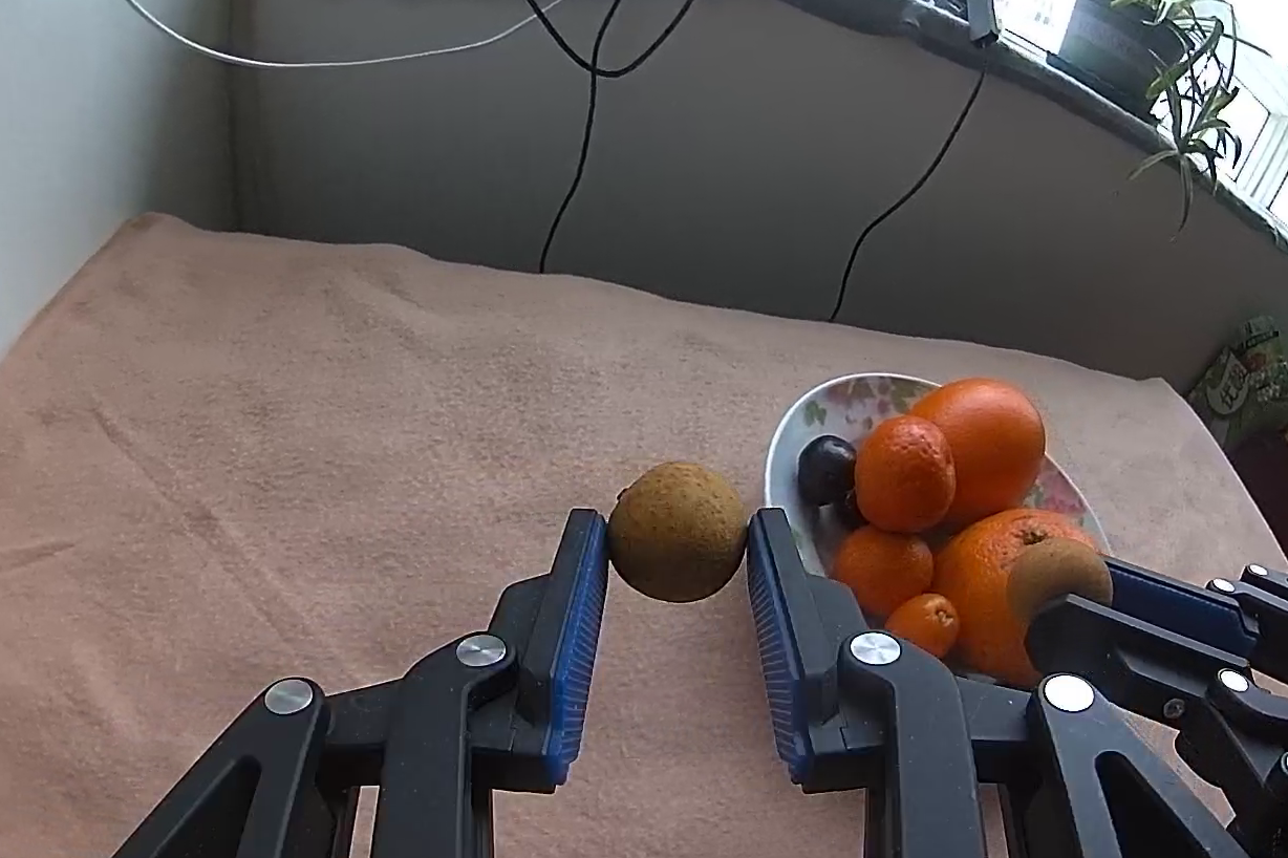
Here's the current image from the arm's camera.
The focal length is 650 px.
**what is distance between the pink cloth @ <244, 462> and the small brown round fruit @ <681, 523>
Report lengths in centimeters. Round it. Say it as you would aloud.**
nineteen centimetres

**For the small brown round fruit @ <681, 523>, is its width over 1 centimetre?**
yes

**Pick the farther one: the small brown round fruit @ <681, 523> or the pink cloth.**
the pink cloth

